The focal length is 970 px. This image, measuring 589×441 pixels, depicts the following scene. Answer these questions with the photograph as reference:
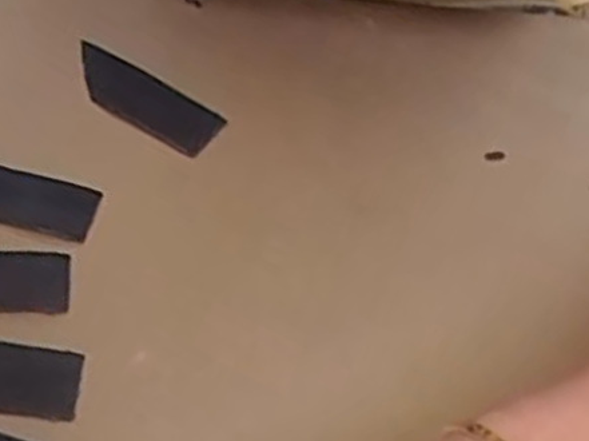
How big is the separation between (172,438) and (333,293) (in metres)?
0.073

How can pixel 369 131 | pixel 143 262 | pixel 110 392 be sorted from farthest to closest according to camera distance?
pixel 369 131 > pixel 143 262 > pixel 110 392

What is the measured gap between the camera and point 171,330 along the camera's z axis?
30.0 centimetres

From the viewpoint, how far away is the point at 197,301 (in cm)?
30.8

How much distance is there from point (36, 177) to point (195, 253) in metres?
0.062

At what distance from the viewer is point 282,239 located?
1.069 ft

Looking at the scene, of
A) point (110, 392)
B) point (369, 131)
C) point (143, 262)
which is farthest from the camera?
point (369, 131)

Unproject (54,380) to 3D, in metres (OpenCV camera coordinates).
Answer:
(-0.070, 0.047, 0.280)

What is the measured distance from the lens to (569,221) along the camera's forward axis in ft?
1.163

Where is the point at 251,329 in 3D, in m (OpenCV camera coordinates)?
(-0.014, 0.034, 0.306)

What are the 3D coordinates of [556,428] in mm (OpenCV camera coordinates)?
(55, 44, 218)

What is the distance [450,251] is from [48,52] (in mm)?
166

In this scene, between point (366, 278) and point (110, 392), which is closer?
point (110, 392)

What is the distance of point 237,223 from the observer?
1.072 ft

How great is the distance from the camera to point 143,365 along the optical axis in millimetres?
291

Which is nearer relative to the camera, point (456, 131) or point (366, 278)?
point (366, 278)

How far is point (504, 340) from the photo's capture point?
31.5 centimetres

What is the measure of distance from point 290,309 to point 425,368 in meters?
0.045

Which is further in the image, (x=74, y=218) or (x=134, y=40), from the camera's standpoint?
(x=134, y=40)

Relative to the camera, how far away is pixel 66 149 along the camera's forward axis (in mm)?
336

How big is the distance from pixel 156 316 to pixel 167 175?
0.184 feet

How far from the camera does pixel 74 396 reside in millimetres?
280

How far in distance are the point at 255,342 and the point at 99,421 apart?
0.055 m
